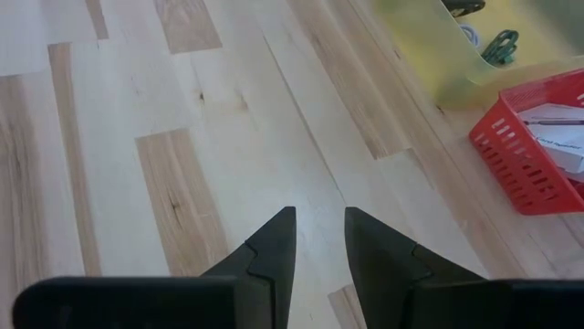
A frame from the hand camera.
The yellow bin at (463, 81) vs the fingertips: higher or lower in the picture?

Higher

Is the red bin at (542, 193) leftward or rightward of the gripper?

Right

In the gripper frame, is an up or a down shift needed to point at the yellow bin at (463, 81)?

Up

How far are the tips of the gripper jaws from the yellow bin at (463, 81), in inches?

About 9.2 inches

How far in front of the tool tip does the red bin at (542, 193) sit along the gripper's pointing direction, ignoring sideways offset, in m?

About 0.122 meters

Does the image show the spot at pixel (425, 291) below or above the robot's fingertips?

Below

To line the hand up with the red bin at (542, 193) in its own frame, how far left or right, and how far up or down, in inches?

7.6 inches right / 1.9 inches down

